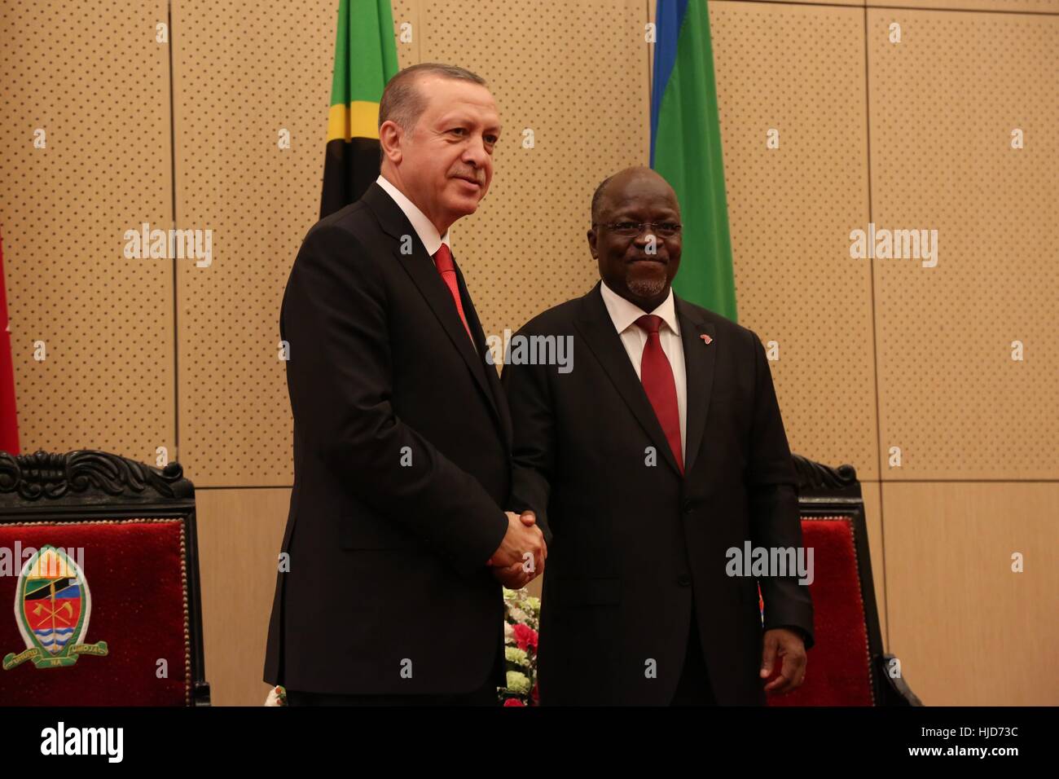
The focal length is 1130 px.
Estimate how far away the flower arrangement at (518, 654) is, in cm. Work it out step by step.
Edges: (522, 589), (519, 706)
True size: about 30.1 cm
Size in the image = sqrt((522 - 519)^2 + (706 - 589)^2) = 117 px
Depth = focal length * true size / size in the image = 1130 * 30.1 / 117 = 290.7 cm
